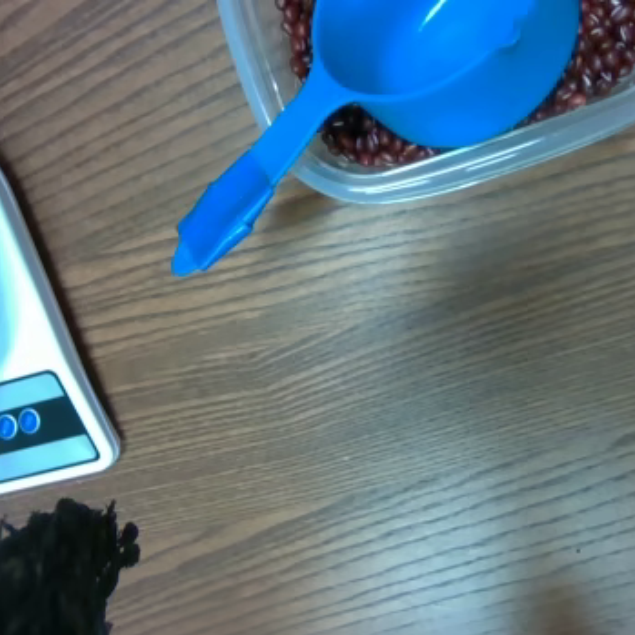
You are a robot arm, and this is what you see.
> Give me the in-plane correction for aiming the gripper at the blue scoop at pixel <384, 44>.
0.8 centimetres to the left, 7.5 centimetres up
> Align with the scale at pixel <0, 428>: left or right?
Left
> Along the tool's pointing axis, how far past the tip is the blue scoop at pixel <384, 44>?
15.5 centimetres
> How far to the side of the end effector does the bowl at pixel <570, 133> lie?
5.6 centimetres to the right
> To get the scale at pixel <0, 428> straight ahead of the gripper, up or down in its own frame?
Down
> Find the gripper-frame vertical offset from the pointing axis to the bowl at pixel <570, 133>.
4.7 centimetres up
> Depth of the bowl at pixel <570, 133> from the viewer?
20.2 centimetres
